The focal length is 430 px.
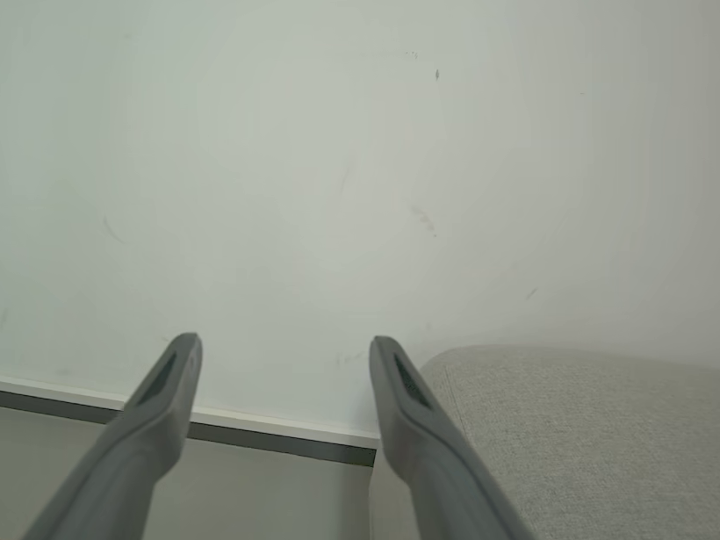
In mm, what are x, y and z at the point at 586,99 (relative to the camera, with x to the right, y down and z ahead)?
(248, -187, 536)

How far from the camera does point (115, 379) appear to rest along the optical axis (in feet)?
2.186

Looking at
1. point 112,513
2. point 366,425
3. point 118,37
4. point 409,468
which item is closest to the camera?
point 112,513

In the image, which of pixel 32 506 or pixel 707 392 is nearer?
pixel 707 392

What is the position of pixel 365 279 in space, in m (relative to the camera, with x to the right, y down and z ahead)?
(0.006, 0.014, 0.608)

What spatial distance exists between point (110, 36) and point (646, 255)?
0.710 m

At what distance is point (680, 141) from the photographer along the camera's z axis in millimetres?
553

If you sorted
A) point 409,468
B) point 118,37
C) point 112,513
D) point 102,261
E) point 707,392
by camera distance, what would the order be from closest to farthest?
point 112,513 < point 409,468 < point 707,392 < point 118,37 < point 102,261

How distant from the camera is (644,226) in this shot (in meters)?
0.588

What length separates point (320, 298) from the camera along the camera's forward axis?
617 mm

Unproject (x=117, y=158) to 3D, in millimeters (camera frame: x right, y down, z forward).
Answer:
(-317, -148, 539)

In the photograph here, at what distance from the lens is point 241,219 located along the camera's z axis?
57.4 cm

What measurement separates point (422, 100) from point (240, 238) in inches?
11.08

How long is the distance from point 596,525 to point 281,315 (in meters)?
0.452

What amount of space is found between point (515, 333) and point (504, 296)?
0.062 metres

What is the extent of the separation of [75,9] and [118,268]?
323mm

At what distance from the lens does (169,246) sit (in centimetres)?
58.4

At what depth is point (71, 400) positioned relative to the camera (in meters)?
0.668

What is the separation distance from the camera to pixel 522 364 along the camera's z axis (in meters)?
0.446

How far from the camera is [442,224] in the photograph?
22.96 inches

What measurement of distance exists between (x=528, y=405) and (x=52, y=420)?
77.4 cm

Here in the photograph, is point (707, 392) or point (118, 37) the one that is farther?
point (118, 37)

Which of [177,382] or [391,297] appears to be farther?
[391,297]
